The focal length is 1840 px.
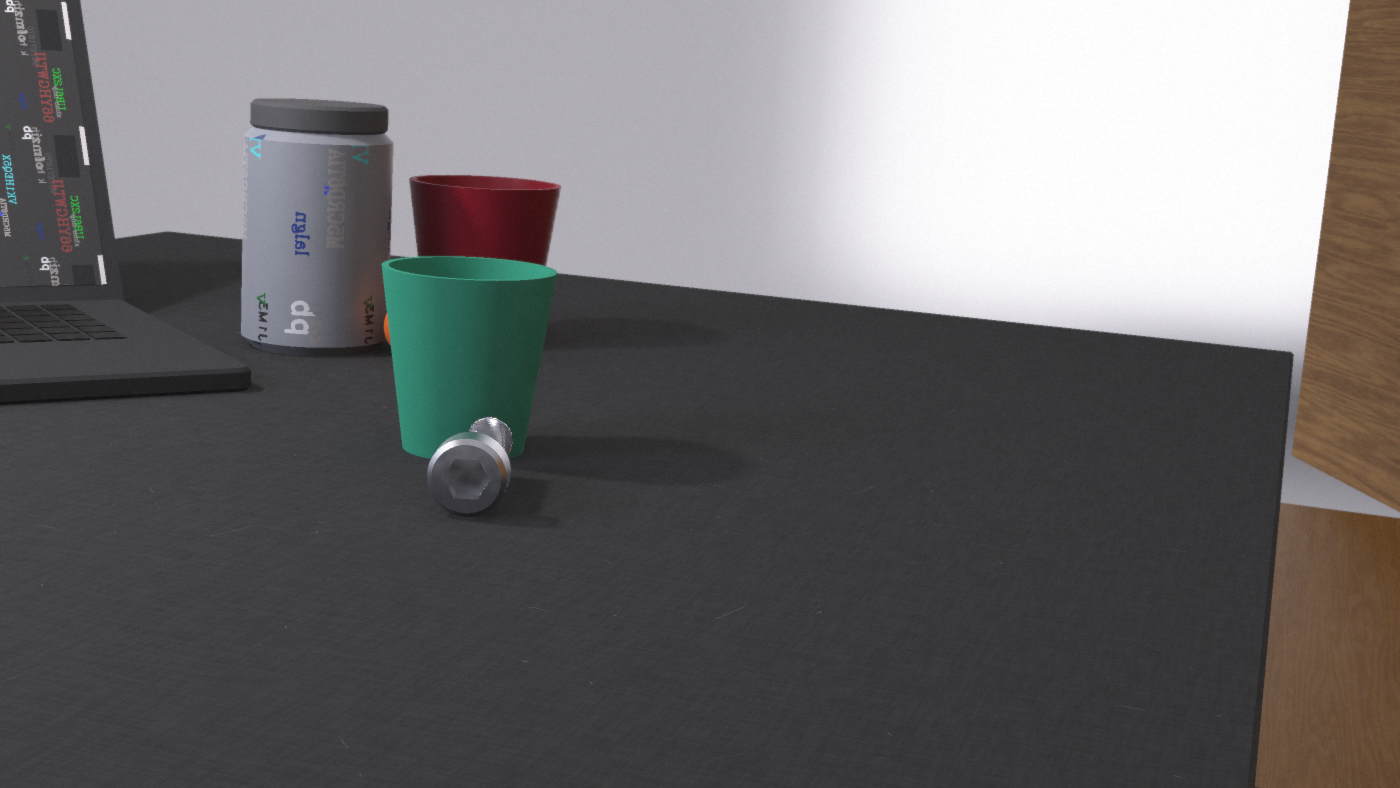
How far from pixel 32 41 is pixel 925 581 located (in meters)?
0.717

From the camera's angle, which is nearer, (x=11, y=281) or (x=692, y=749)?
(x=692, y=749)

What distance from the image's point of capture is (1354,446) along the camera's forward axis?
5.151 m

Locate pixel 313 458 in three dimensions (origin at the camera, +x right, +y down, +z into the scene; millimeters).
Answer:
(-165, 28, 787)

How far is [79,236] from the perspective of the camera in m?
1.090

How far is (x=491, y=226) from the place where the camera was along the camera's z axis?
3.444 feet

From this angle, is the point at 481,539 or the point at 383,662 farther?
the point at 481,539

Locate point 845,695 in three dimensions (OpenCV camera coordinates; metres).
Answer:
(0.043, 0.089, 0.542)

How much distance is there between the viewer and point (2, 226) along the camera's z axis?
1.068 meters

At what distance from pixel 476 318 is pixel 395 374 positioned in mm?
54

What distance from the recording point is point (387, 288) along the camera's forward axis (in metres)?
0.793

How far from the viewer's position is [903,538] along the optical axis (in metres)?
0.719

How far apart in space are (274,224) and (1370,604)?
3.516 metres

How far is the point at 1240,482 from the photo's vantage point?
2.797ft

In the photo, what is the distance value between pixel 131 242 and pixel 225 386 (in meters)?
0.586

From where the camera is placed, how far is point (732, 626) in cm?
59.9

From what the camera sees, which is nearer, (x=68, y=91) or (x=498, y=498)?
(x=498, y=498)
